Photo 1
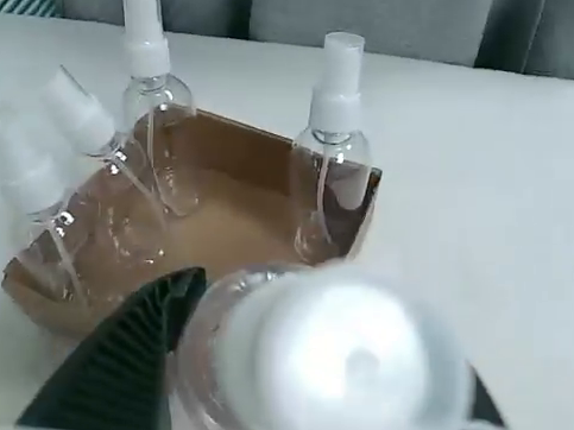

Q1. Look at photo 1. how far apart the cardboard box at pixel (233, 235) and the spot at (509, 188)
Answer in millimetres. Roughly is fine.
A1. 210 millimetres

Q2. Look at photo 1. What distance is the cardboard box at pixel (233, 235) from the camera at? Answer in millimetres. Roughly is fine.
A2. 362 millimetres

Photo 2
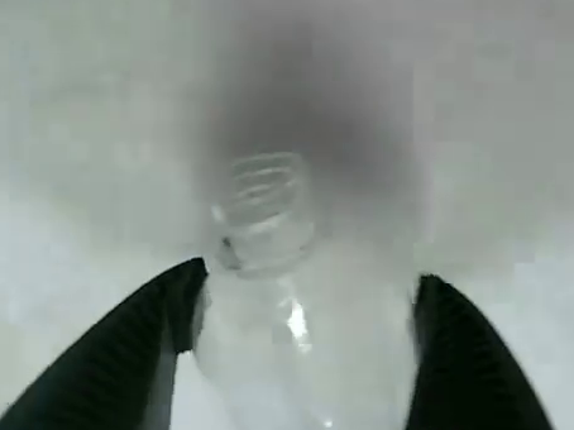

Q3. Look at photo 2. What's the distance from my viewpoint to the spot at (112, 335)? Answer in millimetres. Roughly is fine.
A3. 108 millimetres

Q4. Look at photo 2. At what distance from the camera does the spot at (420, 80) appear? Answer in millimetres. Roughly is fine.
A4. 137 millimetres

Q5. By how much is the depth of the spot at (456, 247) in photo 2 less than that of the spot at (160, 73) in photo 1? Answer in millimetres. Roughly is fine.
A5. 118 millimetres

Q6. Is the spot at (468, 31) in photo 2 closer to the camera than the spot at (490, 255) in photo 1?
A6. yes

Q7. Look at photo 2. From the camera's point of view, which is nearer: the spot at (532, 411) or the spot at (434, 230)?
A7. the spot at (532, 411)

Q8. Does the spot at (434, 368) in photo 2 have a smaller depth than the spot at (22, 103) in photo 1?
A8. yes

